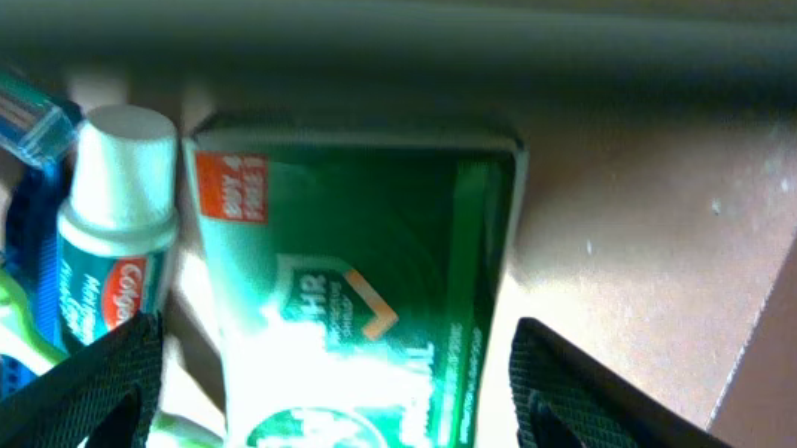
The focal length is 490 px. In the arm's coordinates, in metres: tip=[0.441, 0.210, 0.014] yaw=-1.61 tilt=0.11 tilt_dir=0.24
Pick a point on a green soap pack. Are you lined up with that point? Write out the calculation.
Green soap pack: pixel (358, 216)
Going straight down, the gripper lands at: (334, 355)
Error right in the picture ≈ 0.004 m
Error up in the picture ≈ 0.033 m
Picture right, in the arm's axes = (cos(yaw), sin(yaw)) = (cos(-1.61), sin(-1.61)) = (-0.039, -0.999)
Picture up, in the arm's axes = (-sin(yaw), cos(yaw)) = (0.999, -0.039)
Move = error right × picture right + error up × picture up = 0.004 × (-0.039, -0.999) + 0.033 × (0.999, -0.039) = (0.033, -0.005) m
Target = tip + move = (0.441, 0.210) + (0.033, -0.005) = (0.474, 0.205) m
Distance to move = √(0.033² + (-0.005)²) = 0.033 m
Lined up (within 0.02 m)? 0.033 ≥ 0.02, so no
